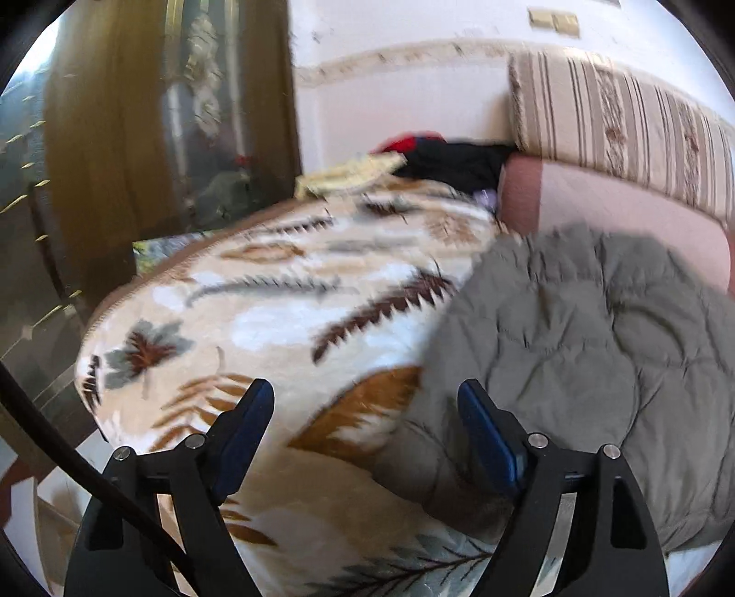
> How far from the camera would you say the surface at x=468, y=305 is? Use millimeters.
approx. 194 millimeters
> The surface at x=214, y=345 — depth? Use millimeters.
approx. 276 millimeters
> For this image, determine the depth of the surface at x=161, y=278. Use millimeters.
approx. 427 millimeters
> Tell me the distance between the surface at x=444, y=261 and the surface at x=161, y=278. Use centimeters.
approx. 50.1 centimeters
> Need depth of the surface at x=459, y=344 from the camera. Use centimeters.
approx. 16.2 centimeters
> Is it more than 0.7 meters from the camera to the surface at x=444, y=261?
no
